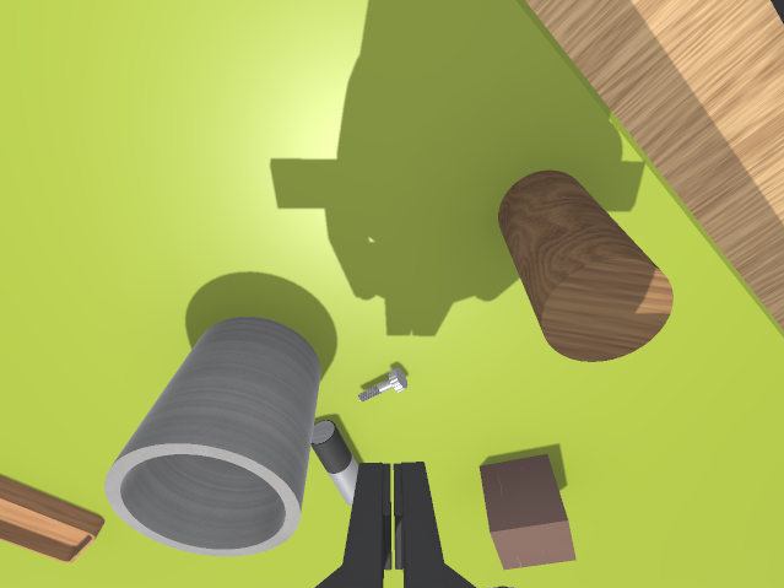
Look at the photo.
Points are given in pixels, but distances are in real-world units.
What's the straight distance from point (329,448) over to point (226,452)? 0.08 m
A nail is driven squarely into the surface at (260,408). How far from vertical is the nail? 87 degrees
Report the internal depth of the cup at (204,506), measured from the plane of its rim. 0.06 m
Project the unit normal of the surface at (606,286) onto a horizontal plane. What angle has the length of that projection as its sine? 0 degrees
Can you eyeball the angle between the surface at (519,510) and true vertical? 0 degrees
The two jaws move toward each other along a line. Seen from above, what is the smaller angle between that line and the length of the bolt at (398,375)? 34 degrees
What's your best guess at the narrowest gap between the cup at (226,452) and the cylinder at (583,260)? 0.09 m
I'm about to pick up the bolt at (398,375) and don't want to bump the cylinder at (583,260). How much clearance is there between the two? 0.07 m
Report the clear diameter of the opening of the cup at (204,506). 0.05 m
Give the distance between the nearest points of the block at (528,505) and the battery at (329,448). 0.06 m
